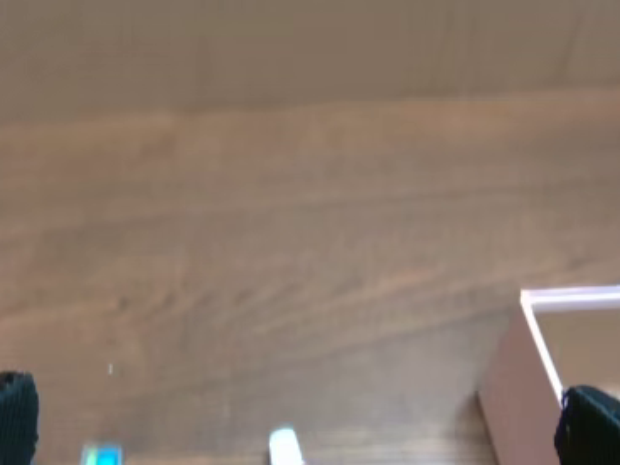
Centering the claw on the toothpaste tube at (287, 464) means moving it 0.4cm to the left and 18.7cm down.
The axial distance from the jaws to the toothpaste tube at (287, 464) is 13.9cm.
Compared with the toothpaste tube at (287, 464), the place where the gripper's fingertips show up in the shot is higher.
